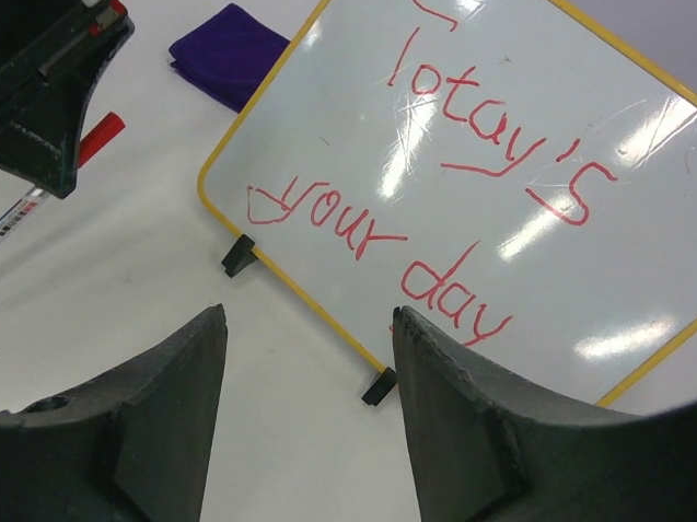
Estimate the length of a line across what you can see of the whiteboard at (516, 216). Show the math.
Actual span ≈ 34.5 cm
Edge pixels: (287, 53), (685, 337)
Span in pixels = sqrt((685 - 287)^2 + (337 - 53)^2) = 489 px
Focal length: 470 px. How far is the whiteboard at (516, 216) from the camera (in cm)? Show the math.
Depth = focal length * actual span / span in pixels = 470 * 34.5 / 489 = 33.2 cm
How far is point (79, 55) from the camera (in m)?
0.218
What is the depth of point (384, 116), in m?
0.352
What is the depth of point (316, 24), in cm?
36.0
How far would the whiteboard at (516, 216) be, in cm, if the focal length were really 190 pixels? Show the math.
Depth = focal length * actual span / span in pixels = 190 * 34.5 / 489 = 13.4 cm
